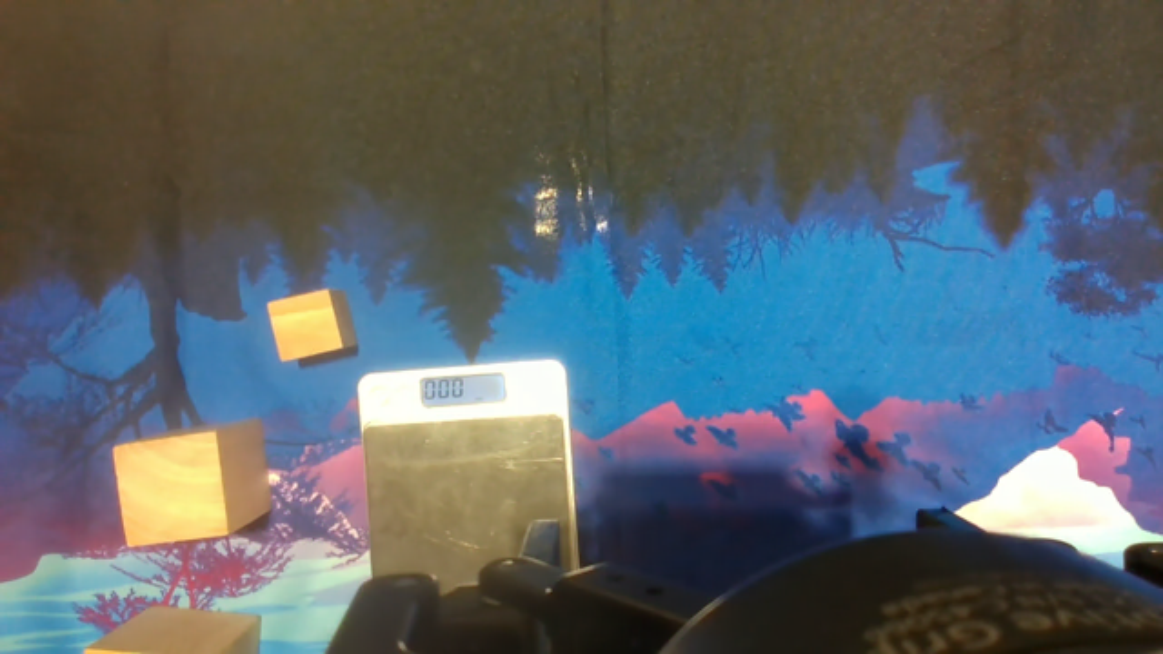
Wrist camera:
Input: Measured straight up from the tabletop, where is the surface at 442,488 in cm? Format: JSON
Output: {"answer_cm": 1.6}
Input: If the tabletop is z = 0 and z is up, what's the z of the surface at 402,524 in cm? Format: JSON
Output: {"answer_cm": 1.5}
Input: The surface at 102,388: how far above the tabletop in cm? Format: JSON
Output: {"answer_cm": 0.0}
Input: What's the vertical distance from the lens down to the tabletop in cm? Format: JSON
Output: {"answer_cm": 42.8}
